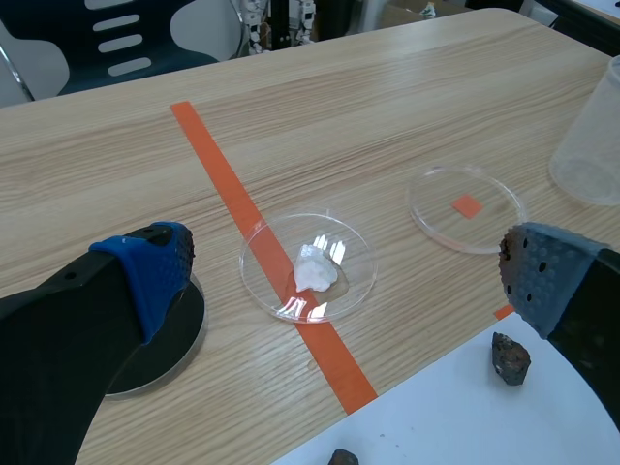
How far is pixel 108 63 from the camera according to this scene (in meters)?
0.919

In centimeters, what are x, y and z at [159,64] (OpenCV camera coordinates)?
(-40.2, -45.8, 98.7)

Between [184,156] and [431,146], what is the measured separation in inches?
8.73

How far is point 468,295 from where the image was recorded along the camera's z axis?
0.824ft

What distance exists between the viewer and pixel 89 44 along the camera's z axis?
861 millimetres

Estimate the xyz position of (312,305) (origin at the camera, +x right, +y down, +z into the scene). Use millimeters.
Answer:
(-1, 41, 239)

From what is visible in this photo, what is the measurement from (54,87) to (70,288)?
1048mm

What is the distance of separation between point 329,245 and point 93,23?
89.7 centimetres

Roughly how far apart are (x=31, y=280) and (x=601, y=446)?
342 millimetres

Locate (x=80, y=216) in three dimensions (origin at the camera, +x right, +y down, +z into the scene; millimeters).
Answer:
(-169, -17, 275)

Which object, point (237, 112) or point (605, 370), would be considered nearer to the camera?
point (605, 370)

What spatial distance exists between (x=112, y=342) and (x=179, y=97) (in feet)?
1.164

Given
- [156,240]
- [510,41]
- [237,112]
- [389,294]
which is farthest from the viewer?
[510,41]

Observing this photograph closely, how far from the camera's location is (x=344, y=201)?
0.986ft

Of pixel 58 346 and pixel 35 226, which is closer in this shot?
pixel 58 346

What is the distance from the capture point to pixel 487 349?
0.228 m

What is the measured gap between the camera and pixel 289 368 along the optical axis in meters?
0.214

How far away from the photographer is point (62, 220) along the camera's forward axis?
0.893ft

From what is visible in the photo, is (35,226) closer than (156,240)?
No

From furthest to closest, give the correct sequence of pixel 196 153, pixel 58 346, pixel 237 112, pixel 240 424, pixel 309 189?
pixel 237 112
pixel 196 153
pixel 309 189
pixel 240 424
pixel 58 346

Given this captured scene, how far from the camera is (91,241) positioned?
262mm

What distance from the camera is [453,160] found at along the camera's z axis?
34.2cm

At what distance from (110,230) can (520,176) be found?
33.5 cm
